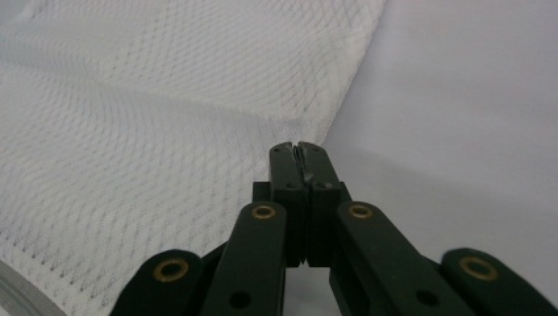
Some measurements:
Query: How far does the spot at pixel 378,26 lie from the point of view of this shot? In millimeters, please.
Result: It's roughly 177 millimeters from the lens.
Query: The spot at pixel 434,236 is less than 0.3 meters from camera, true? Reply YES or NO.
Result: YES
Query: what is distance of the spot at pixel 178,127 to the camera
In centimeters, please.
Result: Estimated at 16.9 centimeters.
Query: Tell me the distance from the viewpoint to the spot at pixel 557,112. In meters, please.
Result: I'd say 0.130 meters.
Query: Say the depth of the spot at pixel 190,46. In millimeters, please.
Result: I'd say 198 millimeters.
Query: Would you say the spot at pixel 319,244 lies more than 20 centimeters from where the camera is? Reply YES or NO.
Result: NO
